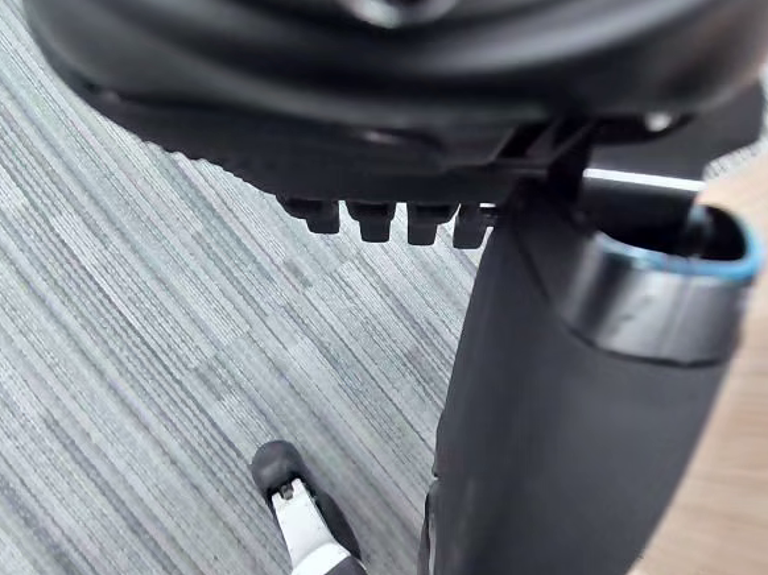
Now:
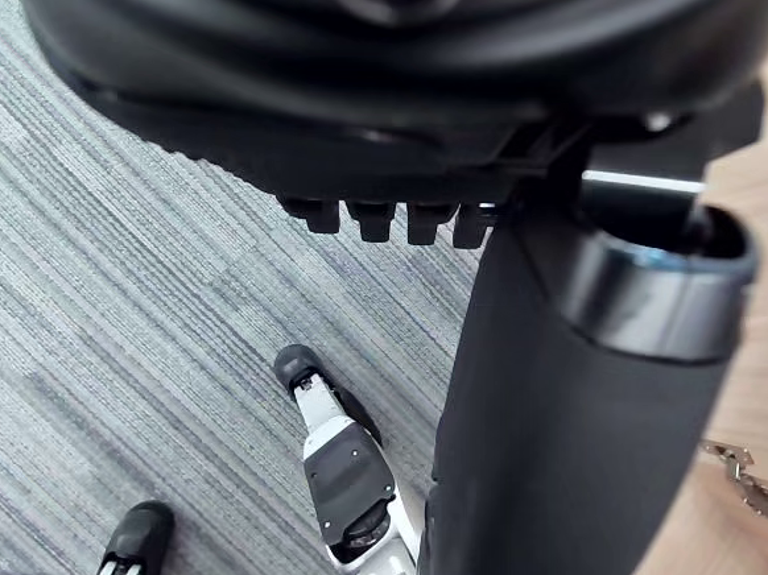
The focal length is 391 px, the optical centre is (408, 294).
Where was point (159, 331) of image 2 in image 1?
[131, 419]
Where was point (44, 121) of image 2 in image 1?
[47, 191]
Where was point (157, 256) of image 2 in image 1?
[143, 337]
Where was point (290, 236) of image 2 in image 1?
[286, 324]
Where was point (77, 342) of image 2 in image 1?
[40, 426]
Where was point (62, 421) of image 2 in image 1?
[10, 516]
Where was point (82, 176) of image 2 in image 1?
[77, 248]
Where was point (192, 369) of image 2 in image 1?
[161, 464]
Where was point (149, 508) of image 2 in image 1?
out of view
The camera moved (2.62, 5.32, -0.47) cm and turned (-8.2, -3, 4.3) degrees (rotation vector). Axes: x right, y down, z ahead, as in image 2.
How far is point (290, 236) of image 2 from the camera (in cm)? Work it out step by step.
In image 1: (286, 324)
Lens distortion: small
Corrected for the turn = (286, 324) rotated by (8.2, 3, -4.3) degrees = (309, 276)
Disparity in y = 276 - 236 = 40 px
Pixels from centre = 276 - 294 = -18 px
Depth = (focal length × move down - pixels from centre × move ahead) / disparity = (391 × 5.32 - (-18) × (-0.47)) / 40 = (2080.12 - 8.46) / 40 = 2071.66 / 40 = 51.8 cm
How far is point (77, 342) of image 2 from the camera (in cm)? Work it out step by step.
In image 1: (40, 426)
Lens distortion: small
Corrected for the turn = (40, 426) rotated by (8.2, 3, -4.3) degrees = (98, 386)
Disparity in y = 386 - 342 = 44 px
Pixels from centre = 386 - 294 = 92 px
Depth = (focal length × move down - pixels from centre × move ahead) / disparity = (391 × 5.32 - 92 × (-0.47)) / 44 = (2080.12 - (-43.24)) / 44 = 2123.36 / 44 = 48.3 cm
